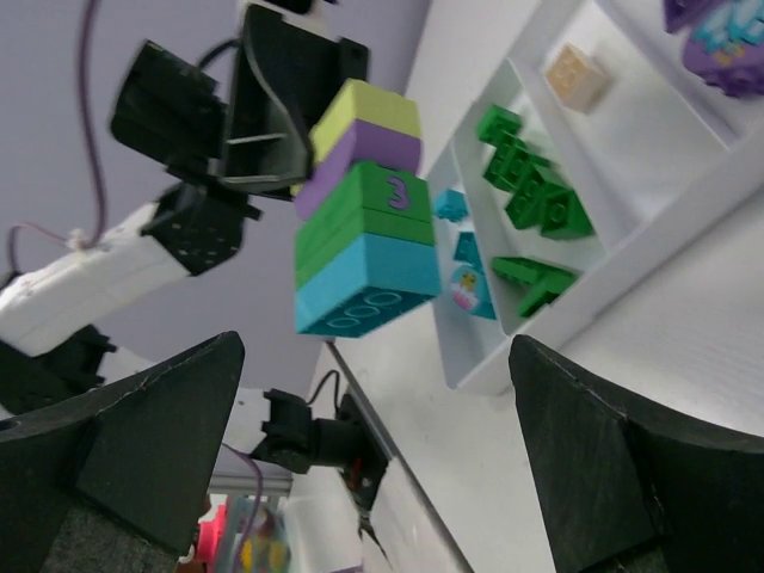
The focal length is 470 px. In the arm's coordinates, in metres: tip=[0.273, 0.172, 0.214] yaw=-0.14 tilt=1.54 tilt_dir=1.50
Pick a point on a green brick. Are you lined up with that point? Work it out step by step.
Green brick: at (370, 185)
Where the gripper would land if lowered straight down: (763, 431)
Gap right in the image ≈ 0.012 m (as if seen from straight overhead; perspective puts the point's pixel left of the landing spot)
Gap up in the image ≈ 0.055 m
Image right, in the arm's axes = (cos(yaw), sin(yaw)) = (cos(-0.14), sin(-0.14)) = (0.990, -0.140)
Image up, in the arm's axes = (-sin(yaw), cos(yaw)) = (0.140, 0.990)
Move = gap right × image right + gap up × image up = 0.012 × (0.990, -0.140) + 0.055 × (0.140, 0.990) = (0.020, 0.053) m
New position = tip + move = (0.273, 0.172) + (0.020, 0.053) = (0.293, 0.225) m
Length of the move = √(0.020² + 0.053²) = 0.057 m
Lined up (within 0.02 m)? 0.057 ≥ 0.02, so no
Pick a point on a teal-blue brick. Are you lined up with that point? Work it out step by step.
Teal-blue brick: at (380, 277)
Where the gripper would land if lowered straight down: (763, 431)
Gap right in the image ≈ 0.005 m (as if seen from straight overhead; perspective puts the point's pixel left of the landing spot)
Gap up in the image ≈ 0.022 m
Image right, in the arm's axes = (cos(yaw), sin(yaw)) = (cos(-0.14), sin(-0.14)) = (0.990, -0.140)
Image up, in the arm's axes = (-sin(yaw), cos(yaw)) = (0.140, 0.990)
Move = gap right × image right + gap up × image up = 0.005 × (0.990, -0.140) + 0.022 × (0.140, 0.990) = (0.008, 0.021) m
New position = tip + move = (0.273, 0.172) + (0.008, 0.021) = (0.281, 0.193) m
Length of the move = √(0.008² + 0.021²) = 0.022 m
Lined up (within 0.02 m)? 0.022 ≥ 0.02, so no
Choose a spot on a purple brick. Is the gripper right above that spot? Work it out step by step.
Purple brick: at (388, 148)
Where the gripper would land if lowered straight down: (763, 431)
Gap right in the image ≈ 0.016 m (as if seen from straight overhead; perspective puts the point's pixel left of the landing spot)
Gap up in the image ≈ 0.076 m
Image right, in the arm's axes = (cos(yaw), sin(yaw)) = (cos(-0.14), sin(-0.14)) = (0.990, -0.140)
Image up, in the arm's axes = (-sin(yaw), cos(yaw)) = (0.140, 0.990)
Move = gap right × image right + gap up × image up = 0.016 × (0.990, -0.140) + 0.076 × (0.140, 0.990) = (0.026, 0.073) m
New position = tip + move = (0.273, 0.172) + (0.026, 0.073) = (0.299, 0.245) m
Length of the move = √(0.026² + 0.073²) = 0.077 m
Lined up (within 0.02 m)? 0.077 ≥ 0.02, so no
